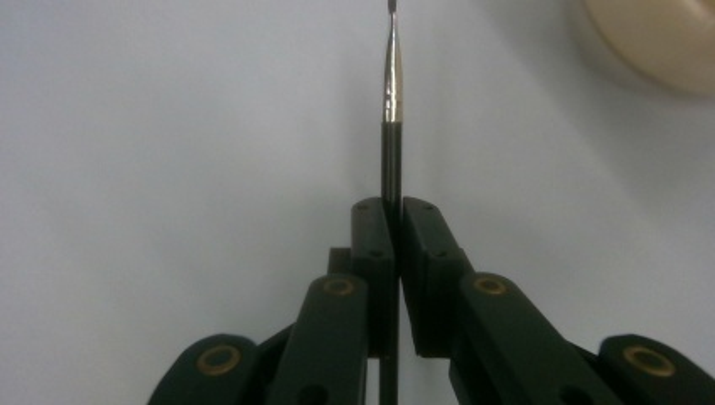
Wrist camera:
**For the log: distance between the holder located at (658, 43) and the spot at pixel (285, 53) (inches)? Format: JSON**
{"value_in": 4.8}

**For the log: distance between the spot at pixel (206, 73) and the spot at pixel (484, 95) (inches)? Format: JSON**
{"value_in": 4.1}

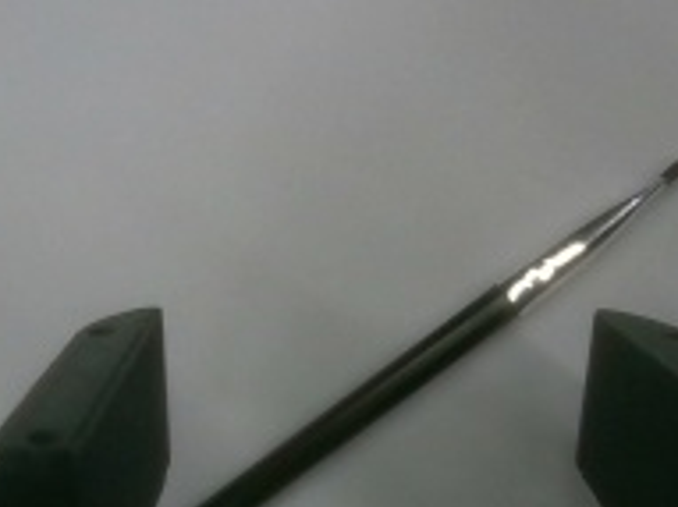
**For the log: distance between the spot at pixel (672, 285) and the brush located at (548, 260) (inches)? Format: JSON**
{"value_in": 0.8}

**For the log: distance between the spot at pixel (232, 498) and the spot at pixel (633, 196) (inches)? Format: JSON**
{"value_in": 3.2}

